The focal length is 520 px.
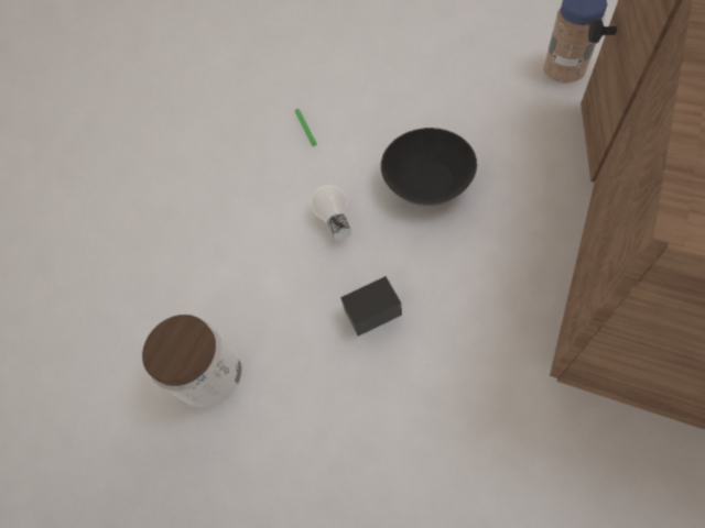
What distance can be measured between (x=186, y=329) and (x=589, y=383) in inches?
17.02

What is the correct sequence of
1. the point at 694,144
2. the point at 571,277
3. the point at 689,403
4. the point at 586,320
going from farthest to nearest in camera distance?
1. the point at 571,277
2. the point at 689,403
3. the point at 586,320
4. the point at 694,144

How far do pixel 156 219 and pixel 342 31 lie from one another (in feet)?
1.512

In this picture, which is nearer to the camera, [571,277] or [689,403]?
[689,403]

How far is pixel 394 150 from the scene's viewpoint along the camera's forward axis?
72.8 centimetres

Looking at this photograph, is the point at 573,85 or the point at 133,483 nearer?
the point at 133,483

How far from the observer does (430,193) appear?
2.355 ft

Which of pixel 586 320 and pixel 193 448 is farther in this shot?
pixel 193 448

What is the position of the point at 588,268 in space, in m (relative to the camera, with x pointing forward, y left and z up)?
(0.535, -0.244, -0.005)

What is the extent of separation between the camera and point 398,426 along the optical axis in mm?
577

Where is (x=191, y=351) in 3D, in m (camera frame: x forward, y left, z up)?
(0.540, 0.168, -0.091)

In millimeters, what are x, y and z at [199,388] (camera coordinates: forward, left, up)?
(551, 162, -133)

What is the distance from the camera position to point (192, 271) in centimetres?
70.5

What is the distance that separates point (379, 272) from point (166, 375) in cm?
28.5

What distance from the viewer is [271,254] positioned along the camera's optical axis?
27.70 inches

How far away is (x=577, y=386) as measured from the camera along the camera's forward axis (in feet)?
1.873

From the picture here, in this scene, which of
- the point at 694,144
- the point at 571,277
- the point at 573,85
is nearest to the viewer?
the point at 694,144

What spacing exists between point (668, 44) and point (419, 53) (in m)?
0.454

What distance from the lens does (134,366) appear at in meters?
0.647

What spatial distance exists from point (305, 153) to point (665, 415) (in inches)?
22.40

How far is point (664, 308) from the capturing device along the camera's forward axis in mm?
379

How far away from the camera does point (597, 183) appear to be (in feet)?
2.185

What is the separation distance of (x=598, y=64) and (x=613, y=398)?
432 mm
